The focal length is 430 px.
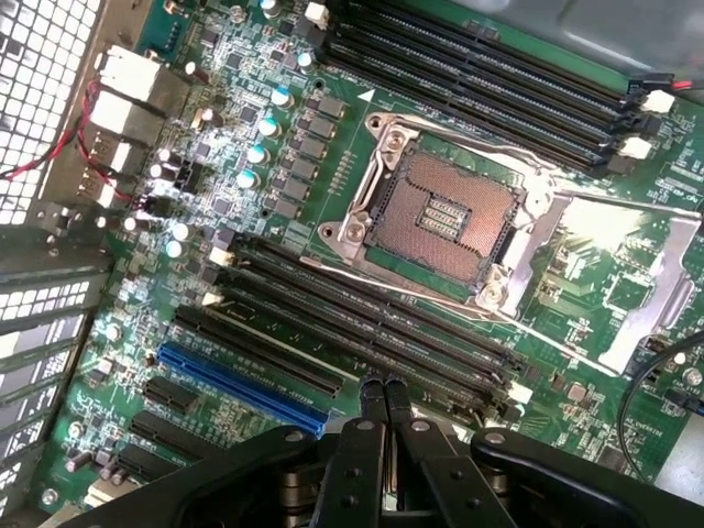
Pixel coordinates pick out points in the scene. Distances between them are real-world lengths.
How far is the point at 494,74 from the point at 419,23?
4.1 cm

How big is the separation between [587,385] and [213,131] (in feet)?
0.715

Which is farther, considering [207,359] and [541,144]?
[207,359]

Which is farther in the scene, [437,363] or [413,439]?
[437,363]

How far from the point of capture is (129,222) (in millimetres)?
207

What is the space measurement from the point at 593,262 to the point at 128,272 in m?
0.229

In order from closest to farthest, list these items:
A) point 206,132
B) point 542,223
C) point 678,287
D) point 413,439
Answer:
point 413,439, point 678,287, point 542,223, point 206,132

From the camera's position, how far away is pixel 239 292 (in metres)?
0.211

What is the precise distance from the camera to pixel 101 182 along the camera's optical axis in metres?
0.203

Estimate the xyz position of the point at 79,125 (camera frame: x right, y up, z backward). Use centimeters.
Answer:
(-11.9, 6.3, -18.8)

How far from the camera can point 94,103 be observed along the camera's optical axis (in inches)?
7.39

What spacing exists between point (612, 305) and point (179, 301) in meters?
0.210

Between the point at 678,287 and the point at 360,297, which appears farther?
the point at 360,297

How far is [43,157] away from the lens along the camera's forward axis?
0.177 meters

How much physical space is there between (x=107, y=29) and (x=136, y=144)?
0.162 ft

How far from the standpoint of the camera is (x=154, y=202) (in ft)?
0.666

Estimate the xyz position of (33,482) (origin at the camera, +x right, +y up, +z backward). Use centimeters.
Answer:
(-17.5, -11.7, -23.5)

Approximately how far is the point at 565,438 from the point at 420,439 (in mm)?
140

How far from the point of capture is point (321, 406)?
0.715 ft

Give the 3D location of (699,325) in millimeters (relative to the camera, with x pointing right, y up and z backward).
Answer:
(160, -26, -196)

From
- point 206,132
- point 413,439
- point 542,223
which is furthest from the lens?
point 206,132

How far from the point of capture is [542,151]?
7.62 inches

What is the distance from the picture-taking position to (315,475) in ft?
0.326
